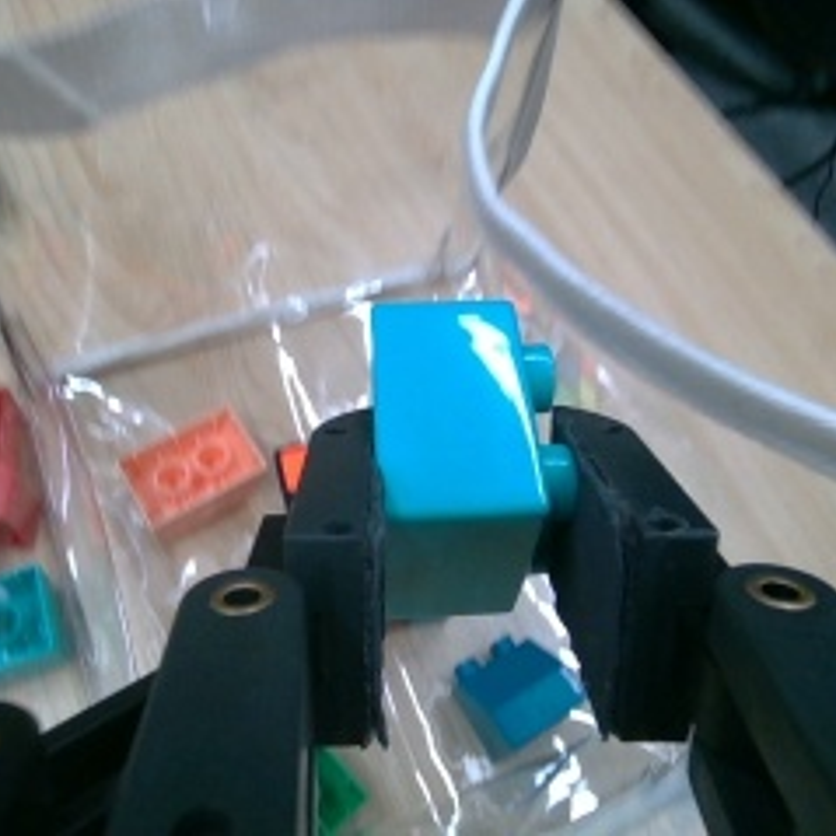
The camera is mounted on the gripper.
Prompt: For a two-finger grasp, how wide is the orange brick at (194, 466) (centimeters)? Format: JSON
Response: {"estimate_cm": 4.7}

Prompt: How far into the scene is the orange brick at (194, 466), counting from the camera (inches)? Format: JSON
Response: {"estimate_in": 11.2}

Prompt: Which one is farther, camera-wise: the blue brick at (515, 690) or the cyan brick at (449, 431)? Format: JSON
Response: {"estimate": "blue brick"}

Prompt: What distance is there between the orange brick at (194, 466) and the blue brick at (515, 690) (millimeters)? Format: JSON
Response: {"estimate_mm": 140}

